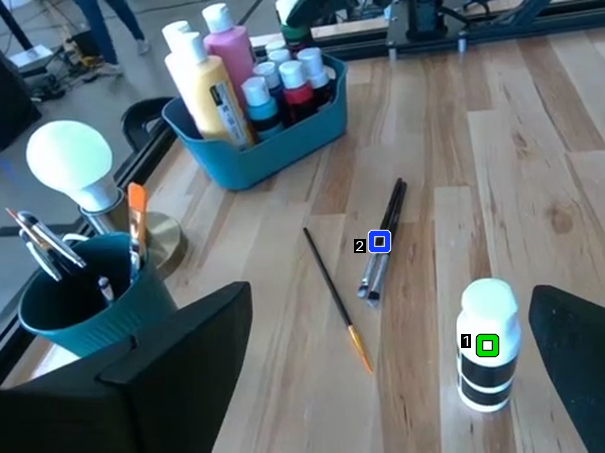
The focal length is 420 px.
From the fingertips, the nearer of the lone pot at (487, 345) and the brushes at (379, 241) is the lone pot.
